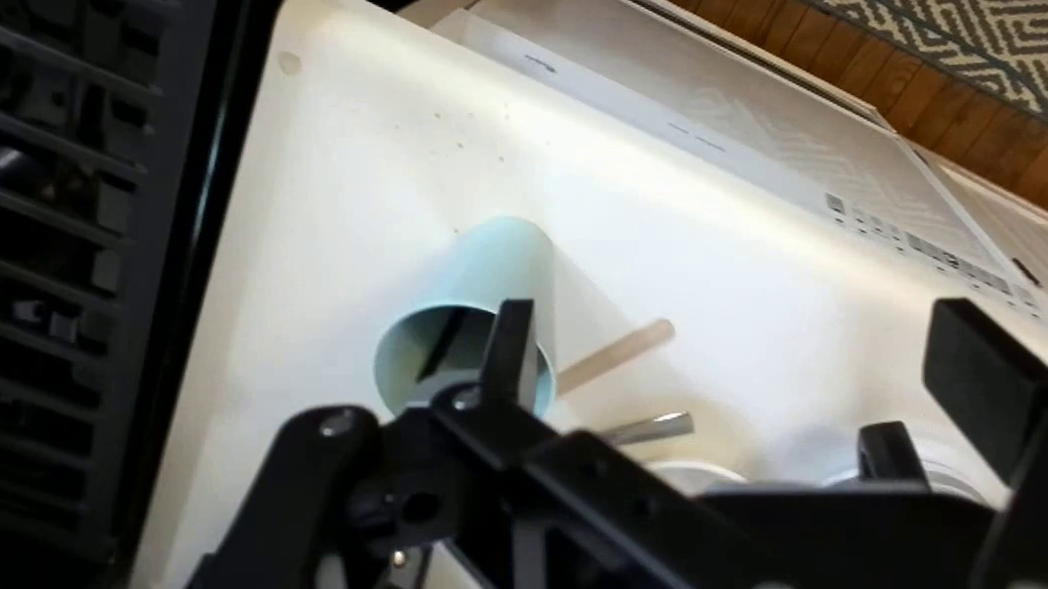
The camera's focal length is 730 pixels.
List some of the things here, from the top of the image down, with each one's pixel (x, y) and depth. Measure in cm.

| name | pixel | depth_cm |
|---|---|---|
| light blue cup | [497, 260] | 38.3 |
| metal utensil | [674, 423] | 51.0 |

